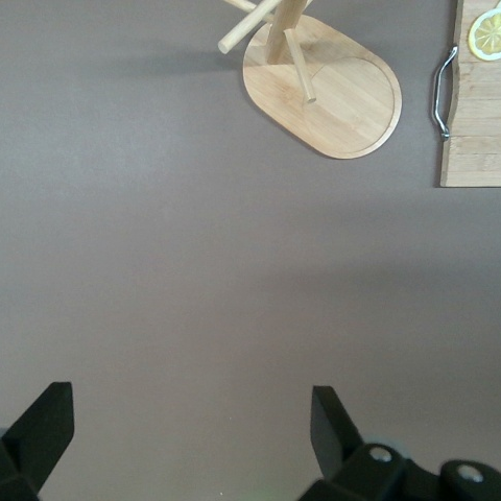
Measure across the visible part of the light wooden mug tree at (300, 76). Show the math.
True size ≈ 13.6 cm
Edge pixels: (268, 115), (338, 31)
Size in pixels = sqrt((338 - 268)^2 + (115 - 31)^2) = 109 px
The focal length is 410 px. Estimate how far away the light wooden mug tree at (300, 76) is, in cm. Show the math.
Depth = focal length * true size / size in pixels = 410 * 13.6 / 109 = 51.2 cm
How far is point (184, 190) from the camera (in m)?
0.56
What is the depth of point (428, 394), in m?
0.61
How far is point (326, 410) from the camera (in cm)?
13.0
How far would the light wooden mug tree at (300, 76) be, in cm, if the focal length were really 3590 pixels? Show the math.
Depth = focal length * true size / size in pixels = 3590 * 13.6 / 109 = 447.9 cm
